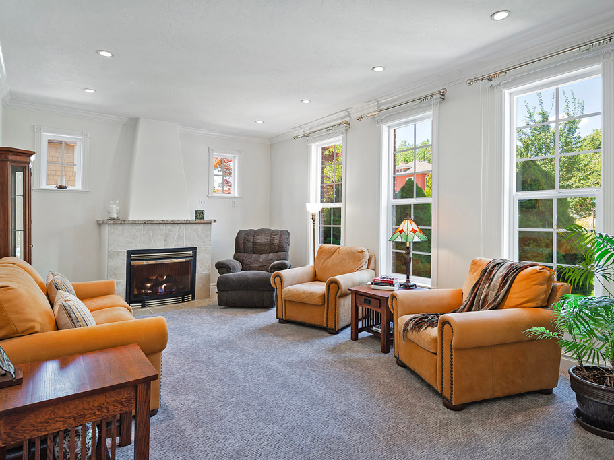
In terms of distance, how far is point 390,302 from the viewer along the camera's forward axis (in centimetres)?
301

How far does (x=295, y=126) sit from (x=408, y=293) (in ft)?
12.4

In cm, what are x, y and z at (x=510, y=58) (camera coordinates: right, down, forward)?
(178, -150, 322)

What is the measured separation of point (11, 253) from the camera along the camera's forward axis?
10.6ft

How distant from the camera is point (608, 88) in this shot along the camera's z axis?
266cm

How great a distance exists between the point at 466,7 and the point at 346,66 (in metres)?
1.25

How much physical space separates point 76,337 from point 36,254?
12.7ft

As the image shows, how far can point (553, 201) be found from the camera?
3.08 metres

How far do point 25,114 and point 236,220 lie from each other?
3.20 metres

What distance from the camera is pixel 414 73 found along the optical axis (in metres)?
3.74

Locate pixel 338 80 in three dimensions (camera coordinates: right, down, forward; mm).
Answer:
(331, -1596, 3952)

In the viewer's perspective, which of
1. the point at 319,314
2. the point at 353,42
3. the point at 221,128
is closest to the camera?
the point at 353,42

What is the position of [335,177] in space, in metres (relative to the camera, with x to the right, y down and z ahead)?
(0.43, -0.79, 5.53)

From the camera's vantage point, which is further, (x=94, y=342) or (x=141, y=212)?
(x=141, y=212)

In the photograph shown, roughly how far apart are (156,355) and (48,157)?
423cm

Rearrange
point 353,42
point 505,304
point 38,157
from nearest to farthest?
point 505,304 → point 353,42 → point 38,157

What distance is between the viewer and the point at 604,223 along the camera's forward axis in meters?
2.69

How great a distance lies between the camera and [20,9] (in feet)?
8.65

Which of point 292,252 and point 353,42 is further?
point 292,252

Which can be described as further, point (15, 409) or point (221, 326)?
point (221, 326)

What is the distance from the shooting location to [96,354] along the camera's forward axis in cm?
179

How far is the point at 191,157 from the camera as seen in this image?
602 cm

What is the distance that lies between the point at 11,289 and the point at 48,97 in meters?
3.76
